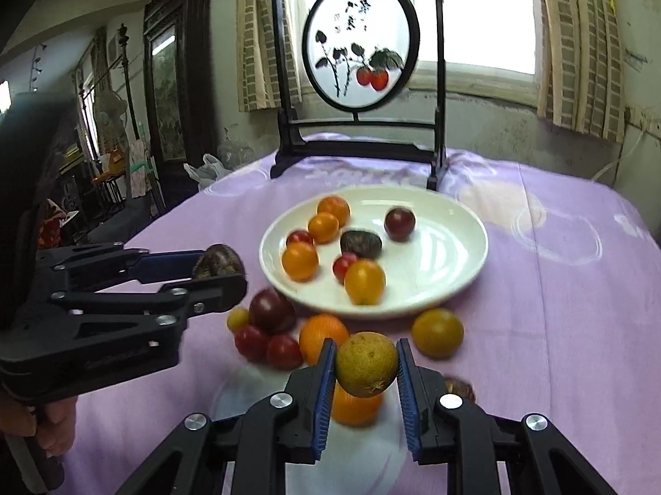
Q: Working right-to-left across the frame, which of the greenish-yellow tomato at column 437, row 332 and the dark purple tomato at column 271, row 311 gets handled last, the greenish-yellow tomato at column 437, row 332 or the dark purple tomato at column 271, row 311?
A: the dark purple tomato
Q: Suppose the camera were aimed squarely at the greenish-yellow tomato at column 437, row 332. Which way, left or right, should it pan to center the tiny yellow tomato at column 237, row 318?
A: left
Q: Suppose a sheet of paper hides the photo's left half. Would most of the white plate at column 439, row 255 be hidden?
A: no
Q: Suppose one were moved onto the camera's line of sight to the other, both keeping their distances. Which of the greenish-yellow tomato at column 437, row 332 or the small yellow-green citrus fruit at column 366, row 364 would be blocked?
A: the greenish-yellow tomato
